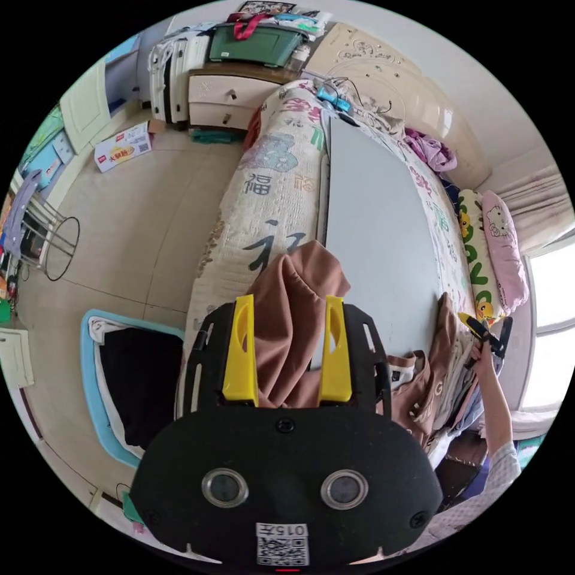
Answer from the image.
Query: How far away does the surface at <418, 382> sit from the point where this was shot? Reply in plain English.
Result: Along the camera's viewing axis, the surface at <418, 382> is 282 mm out.
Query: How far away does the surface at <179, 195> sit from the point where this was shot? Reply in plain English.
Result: Along the camera's viewing axis, the surface at <179, 195> is 703 mm out.
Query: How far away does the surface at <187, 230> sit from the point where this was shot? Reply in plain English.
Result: Along the camera's viewing axis, the surface at <187, 230> is 701 mm out.
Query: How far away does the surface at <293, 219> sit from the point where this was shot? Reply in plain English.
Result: Along the camera's viewing axis, the surface at <293, 219> is 284 mm out.
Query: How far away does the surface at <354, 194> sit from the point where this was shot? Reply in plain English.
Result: Along the camera's viewing axis, the surface at <354, 194> is 335 mm out.
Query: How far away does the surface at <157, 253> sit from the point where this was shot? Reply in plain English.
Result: Along the camera's viewing axis, the surface at <157, 253> is 637 mm out.
